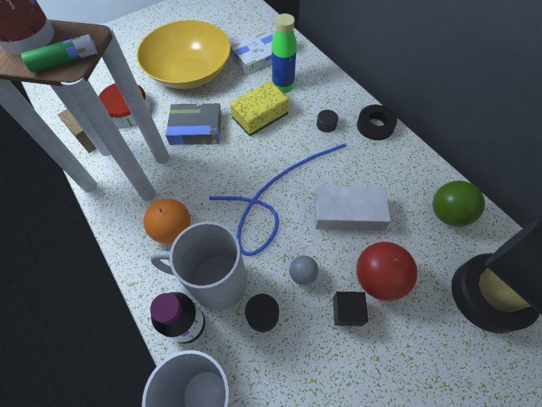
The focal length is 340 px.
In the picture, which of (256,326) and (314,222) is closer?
(256,326)

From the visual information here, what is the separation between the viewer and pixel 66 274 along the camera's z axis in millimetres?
1159

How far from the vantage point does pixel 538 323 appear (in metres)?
0.45

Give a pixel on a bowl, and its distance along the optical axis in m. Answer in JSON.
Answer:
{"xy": [183, 53], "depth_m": 0.697}

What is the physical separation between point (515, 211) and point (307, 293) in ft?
1.98

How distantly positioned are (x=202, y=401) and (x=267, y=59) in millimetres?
579

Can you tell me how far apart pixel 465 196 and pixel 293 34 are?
36.1 centimetres

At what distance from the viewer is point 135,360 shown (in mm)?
1031

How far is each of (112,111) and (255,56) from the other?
281 mm

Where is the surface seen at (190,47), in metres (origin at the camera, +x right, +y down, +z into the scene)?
(-0.164, -0.314, 0.696)

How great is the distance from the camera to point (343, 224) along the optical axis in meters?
0.50

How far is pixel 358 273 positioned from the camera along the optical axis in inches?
17.53

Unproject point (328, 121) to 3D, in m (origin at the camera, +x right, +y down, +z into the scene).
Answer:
(0.099, -0.140, 0.588)

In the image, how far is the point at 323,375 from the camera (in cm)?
42.4

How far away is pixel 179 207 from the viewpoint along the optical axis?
47.9 cm

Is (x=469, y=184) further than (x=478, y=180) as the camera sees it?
No

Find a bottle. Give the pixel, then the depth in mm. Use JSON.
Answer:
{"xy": [177, 317], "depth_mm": 365}

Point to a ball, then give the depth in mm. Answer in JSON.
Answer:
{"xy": [303, 270], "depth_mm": 447}

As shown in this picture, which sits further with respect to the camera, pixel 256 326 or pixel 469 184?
pixel 469 184

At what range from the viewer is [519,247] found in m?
0.35
